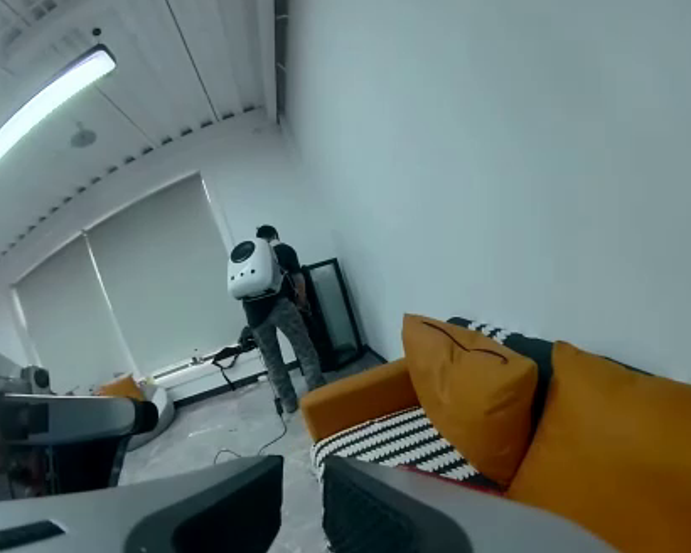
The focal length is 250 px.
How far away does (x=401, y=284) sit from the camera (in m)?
1.35

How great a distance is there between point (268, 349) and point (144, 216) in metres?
2.01

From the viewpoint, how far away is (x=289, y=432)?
5.000 feet

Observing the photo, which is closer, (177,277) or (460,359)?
(460,359)

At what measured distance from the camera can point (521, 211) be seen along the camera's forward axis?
592 millimetres

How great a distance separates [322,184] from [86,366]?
10.822 ft

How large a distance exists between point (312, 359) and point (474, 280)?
1.28 m

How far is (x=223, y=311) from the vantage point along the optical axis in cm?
245.7

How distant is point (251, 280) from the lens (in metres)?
1.50

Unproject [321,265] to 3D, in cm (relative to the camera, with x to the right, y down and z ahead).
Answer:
(-22.2, -10.4, 236.4)

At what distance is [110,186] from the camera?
2.11 metres

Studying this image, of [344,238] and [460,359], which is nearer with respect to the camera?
[460,359]

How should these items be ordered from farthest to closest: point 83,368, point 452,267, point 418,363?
point 83,368 > point 452,267 > point 418,363

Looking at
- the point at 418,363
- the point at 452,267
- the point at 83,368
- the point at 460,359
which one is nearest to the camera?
the point at 460,359

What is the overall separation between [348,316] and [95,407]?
2.37m

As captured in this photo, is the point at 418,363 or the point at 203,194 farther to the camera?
the point at 203,194

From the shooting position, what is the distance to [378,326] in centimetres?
188.4

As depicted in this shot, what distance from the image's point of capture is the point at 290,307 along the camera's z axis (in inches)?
66.57

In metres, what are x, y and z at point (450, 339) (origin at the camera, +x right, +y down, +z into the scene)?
(0.298, 0.167, 0.684)

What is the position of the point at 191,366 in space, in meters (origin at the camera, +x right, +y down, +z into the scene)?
(-1.681, 0.933, 2.336)

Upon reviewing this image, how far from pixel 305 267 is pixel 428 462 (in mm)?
1919

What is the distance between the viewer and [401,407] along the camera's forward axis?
89.0 centimetres

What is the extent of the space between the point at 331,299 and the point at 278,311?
847 millimetres
